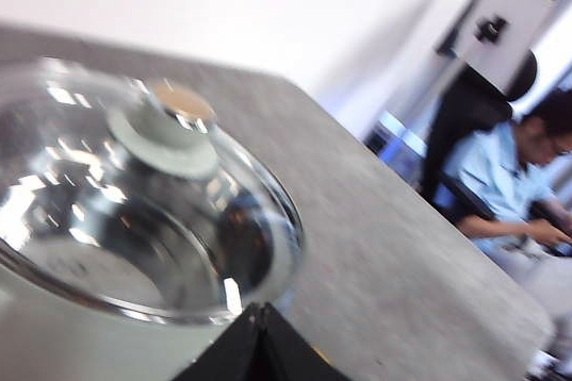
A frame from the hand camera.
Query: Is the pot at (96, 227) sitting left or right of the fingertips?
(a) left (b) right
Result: a
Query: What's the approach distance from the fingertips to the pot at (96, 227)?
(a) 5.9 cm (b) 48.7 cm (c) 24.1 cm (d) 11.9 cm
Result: c
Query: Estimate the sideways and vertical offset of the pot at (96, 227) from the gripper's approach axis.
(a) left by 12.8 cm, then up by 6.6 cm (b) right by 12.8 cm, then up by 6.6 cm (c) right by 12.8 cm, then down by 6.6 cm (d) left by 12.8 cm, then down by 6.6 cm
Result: d
